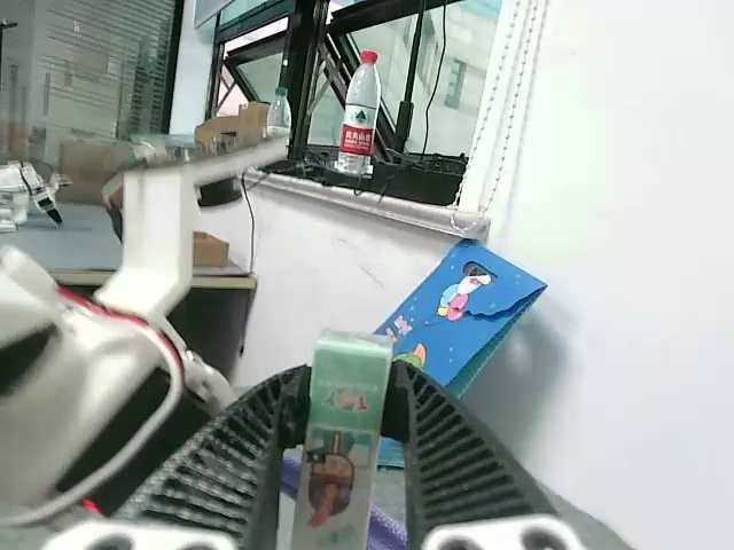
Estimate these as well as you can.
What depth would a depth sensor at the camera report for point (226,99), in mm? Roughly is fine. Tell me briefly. I'd say 2417 mm.
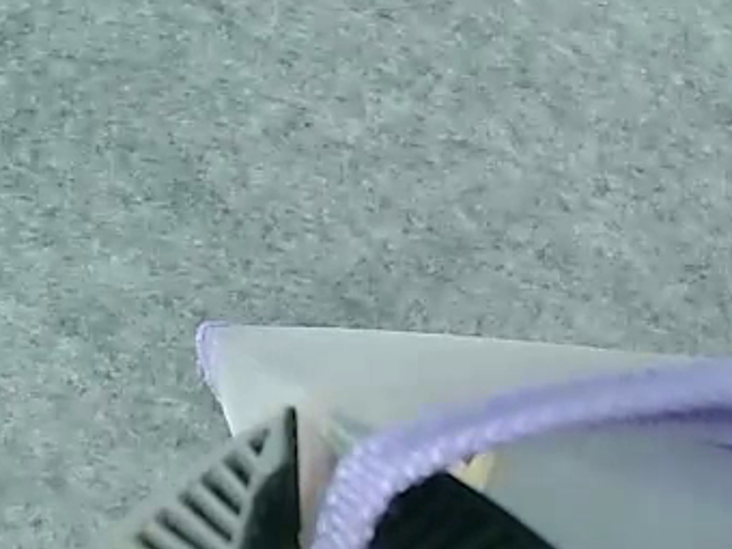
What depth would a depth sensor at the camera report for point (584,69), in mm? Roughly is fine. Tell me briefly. I'd say 381 mm.
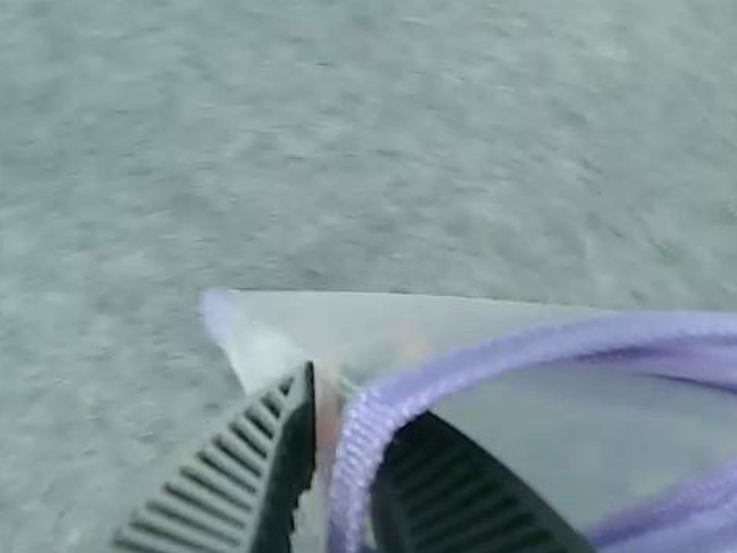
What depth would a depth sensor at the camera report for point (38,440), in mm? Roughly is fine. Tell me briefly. I'd say 272 mm.
